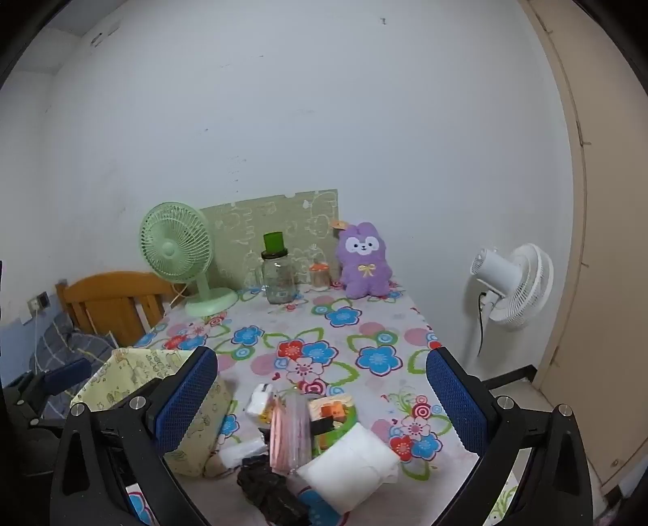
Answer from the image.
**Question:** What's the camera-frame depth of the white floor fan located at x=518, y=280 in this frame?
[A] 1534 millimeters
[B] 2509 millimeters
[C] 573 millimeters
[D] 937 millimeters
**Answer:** C

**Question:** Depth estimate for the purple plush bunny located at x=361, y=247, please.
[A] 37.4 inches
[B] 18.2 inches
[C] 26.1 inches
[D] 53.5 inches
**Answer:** C

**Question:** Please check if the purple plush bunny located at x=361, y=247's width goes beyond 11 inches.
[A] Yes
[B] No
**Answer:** B

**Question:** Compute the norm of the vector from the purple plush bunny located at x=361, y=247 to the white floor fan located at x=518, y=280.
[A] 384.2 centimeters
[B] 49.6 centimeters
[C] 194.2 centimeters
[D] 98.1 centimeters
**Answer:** B

